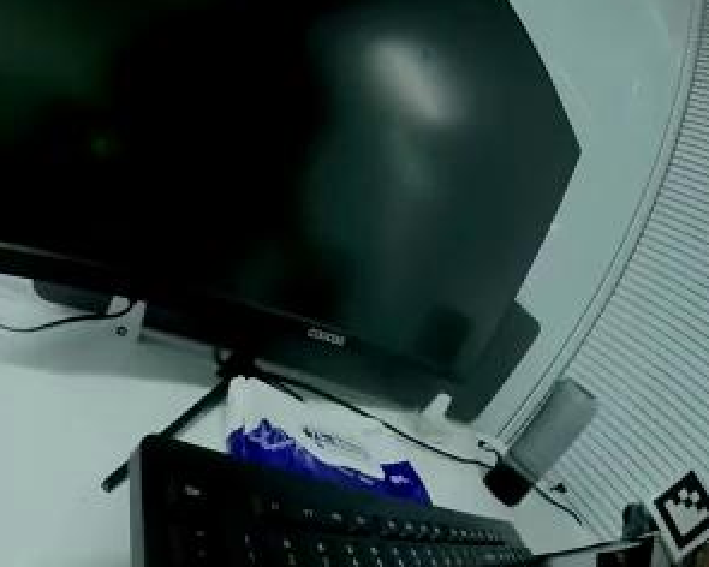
- Is the spot at [373, 325] less than 700 millimeters out from the lens? (Y/N)
= Y.
- camera distance: the spot at [450, 472] less than the spot at [8, 356]? (Y/N)
= N.
- Distance of the spot at [325, 207] from the lens in millimetres?
= 259
- Camera-to-spot at [505, 284] range in millimetres?
= 490
